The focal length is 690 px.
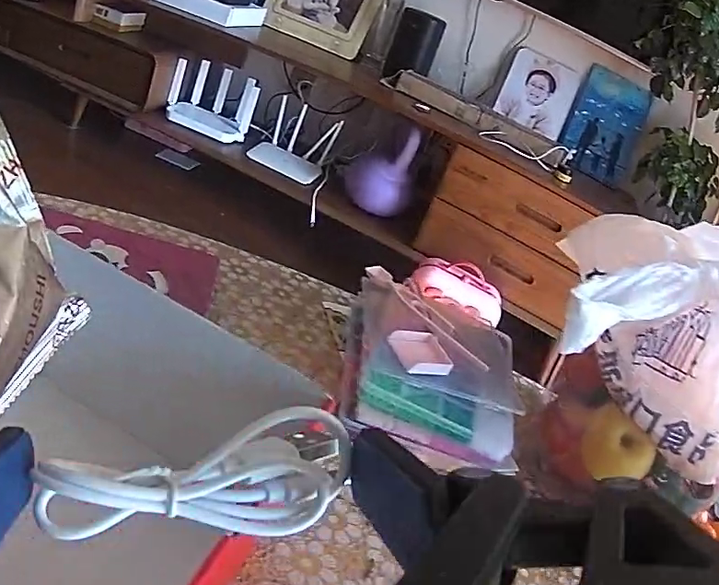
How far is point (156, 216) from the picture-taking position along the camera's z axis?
1.736 metres

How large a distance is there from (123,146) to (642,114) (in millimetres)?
1543

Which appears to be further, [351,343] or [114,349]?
[351,343]

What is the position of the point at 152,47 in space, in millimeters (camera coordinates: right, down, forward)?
(-567, -702, 1802)

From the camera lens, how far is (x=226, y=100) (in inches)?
77.58

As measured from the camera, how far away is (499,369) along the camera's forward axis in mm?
594

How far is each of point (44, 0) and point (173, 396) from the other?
6.393 feet

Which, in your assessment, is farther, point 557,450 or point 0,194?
point 557,450

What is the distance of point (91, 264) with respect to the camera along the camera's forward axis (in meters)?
0.392

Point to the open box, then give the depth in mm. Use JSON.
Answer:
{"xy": [120, 351], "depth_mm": 404}

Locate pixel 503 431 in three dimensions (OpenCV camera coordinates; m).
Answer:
(0.116, 0.108, 0.528)

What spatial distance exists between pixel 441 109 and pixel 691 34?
0.679 meters

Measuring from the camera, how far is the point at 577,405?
1.858ft

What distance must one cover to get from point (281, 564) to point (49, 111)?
2.039m

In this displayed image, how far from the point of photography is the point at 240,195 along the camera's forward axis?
1990 millimetres

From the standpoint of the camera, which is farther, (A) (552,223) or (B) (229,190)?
(B) (229,190)

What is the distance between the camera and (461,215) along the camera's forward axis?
166.7cm

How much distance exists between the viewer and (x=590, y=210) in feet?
5.127
